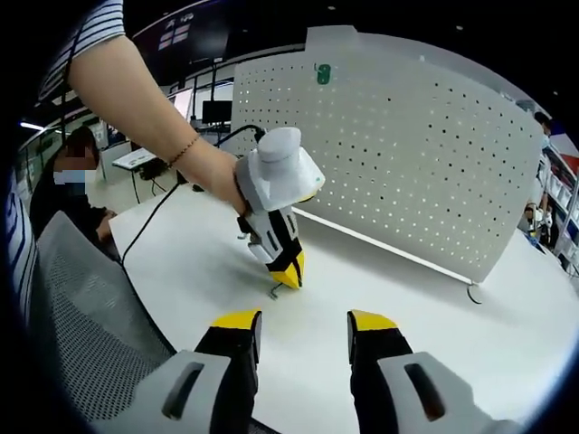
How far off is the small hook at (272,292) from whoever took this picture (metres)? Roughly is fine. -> 0.26 metres
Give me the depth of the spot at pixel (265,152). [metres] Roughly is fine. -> 0.16 metres
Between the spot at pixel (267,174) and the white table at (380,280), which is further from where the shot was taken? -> the white table at (380,280)
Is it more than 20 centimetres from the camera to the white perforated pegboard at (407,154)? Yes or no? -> yes
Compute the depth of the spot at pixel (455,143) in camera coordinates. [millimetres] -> 216 millimetres
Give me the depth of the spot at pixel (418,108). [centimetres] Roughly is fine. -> 23 centimetres
